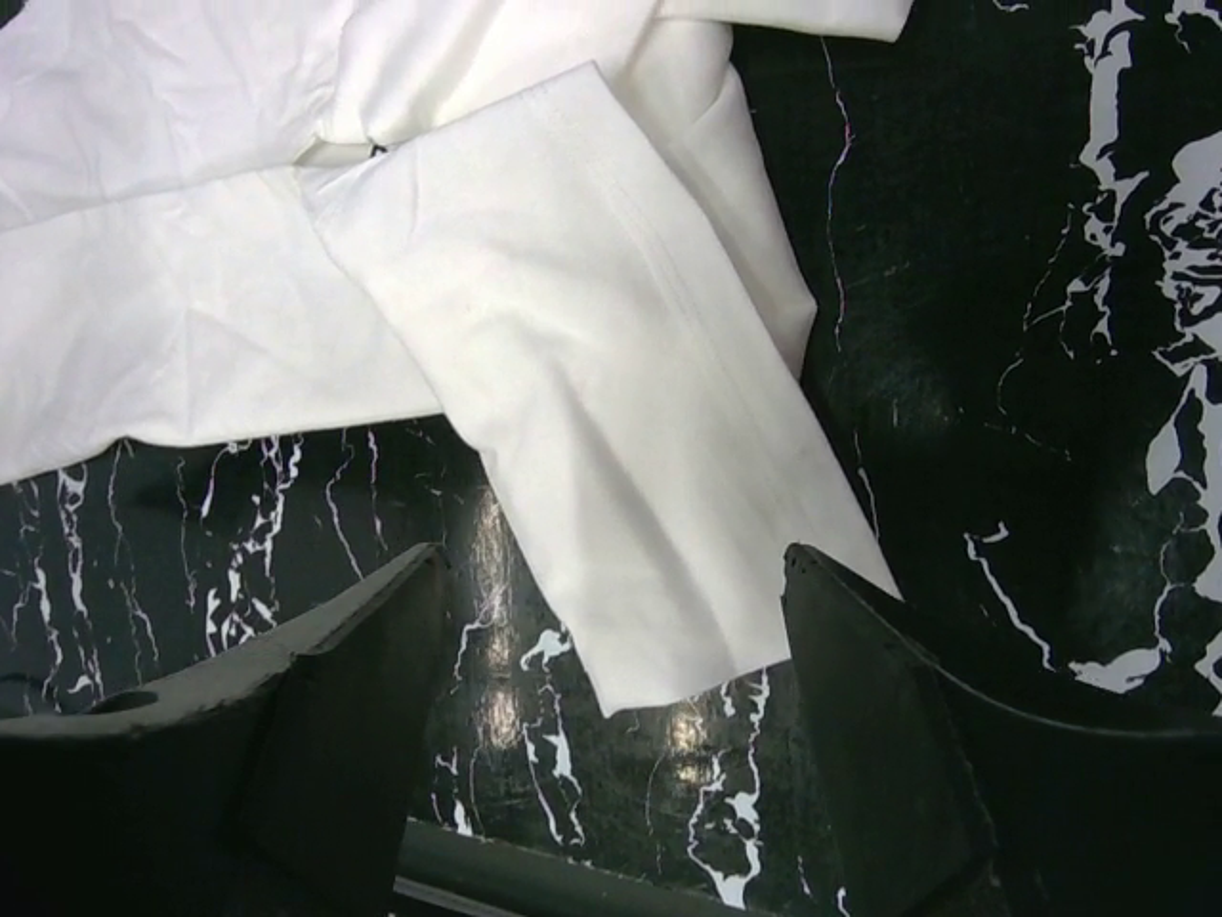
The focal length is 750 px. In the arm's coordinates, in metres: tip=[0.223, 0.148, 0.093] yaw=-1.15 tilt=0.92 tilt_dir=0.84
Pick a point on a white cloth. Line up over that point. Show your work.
White cloth: at (604, 310)
Going straight down, the gripper lands at: (717, 526)
Gap right in the image ≈ -0.029 m
Gap up in the image ≈ 0.058 m
Image right, in the arm's axes = (cos(yaw), sin(yaw)) = (cos(-1.15), sin(-1.15)) = (0.408, -0.913)
Image up, in the arm's axes = (-sin(yaw), cos(yaw)) = (0.913, 0.408)
Move = gap right × image right + gap up × image up = -0.029 × (0.408, -0.913) + 0.058 × (0.913, 0.408) = (0.041, 0.050) m
Target = tip + move = (0.223, 0.148) + (0.041, 0.050) = (0.264, 0.198) m
Length of the move = √(0.041² + 0.050²) = 0.065 m
Lined up before moving (within 0.02 m)? 0.065 ≥ 0.02, so no
